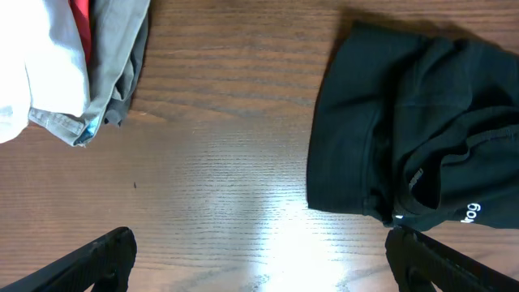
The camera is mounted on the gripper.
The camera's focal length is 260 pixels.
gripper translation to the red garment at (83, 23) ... Left by 13.7 cm, then up by 6.9 cm, then forward by 15.2 cm.
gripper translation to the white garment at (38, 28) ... Left by 13.8 cm, then up by 6.6 cm, then forward by 10.7 cm.
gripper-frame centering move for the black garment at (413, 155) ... Right by 13.9 cm, then down by 4.0 cm.
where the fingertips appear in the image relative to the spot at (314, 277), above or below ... Above.
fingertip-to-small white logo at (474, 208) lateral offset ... Right by 22.7 cm.
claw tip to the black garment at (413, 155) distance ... 20.0 cm.
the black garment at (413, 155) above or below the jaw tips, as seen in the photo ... Above.
